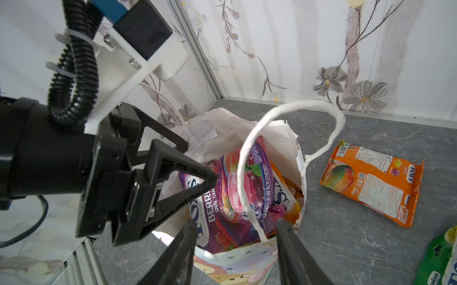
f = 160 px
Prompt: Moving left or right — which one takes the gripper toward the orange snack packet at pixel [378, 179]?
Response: right

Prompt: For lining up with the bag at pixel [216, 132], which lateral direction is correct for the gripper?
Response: left

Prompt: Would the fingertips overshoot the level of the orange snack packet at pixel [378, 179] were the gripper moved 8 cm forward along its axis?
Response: No

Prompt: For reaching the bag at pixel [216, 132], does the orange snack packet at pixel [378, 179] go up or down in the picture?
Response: up

